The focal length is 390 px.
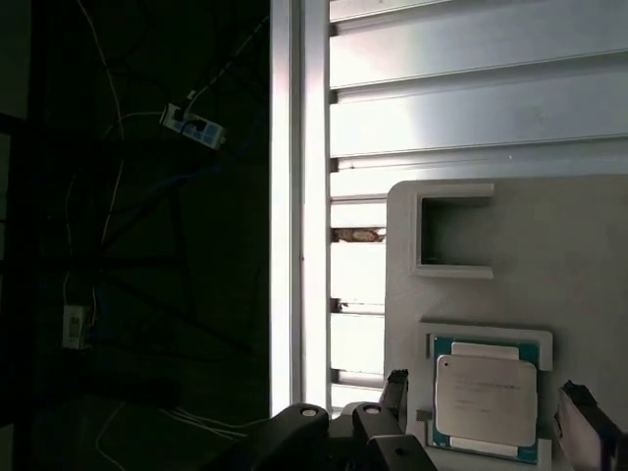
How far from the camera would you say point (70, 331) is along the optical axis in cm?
122.5

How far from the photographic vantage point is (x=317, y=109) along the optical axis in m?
0.188

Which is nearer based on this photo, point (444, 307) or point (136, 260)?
point (444, 307)

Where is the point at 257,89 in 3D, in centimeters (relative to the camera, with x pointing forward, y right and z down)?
(100.1, -14.1, -39.5)

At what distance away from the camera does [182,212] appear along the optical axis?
42.47 inches

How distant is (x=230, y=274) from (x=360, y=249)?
88.8cm

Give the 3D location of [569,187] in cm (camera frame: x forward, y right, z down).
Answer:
(15.4, 10.3, -2.2)

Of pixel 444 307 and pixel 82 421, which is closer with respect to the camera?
pixel 444 307

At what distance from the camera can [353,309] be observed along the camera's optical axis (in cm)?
18.5

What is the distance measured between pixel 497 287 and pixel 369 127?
92 mm

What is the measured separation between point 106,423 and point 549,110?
141.1 centimetres

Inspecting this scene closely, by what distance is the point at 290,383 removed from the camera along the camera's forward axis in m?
0.195

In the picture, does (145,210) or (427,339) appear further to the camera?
(145,210)

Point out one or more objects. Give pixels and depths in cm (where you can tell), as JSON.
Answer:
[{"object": "cpu", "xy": [487, 400]}, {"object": "grey tray", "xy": [549, 254], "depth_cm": 15.4}]

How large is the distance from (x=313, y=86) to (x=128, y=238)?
1.103 meters

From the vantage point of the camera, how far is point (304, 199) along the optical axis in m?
0.189

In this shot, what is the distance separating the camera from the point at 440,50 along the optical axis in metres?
0.176

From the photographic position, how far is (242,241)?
102.3cm
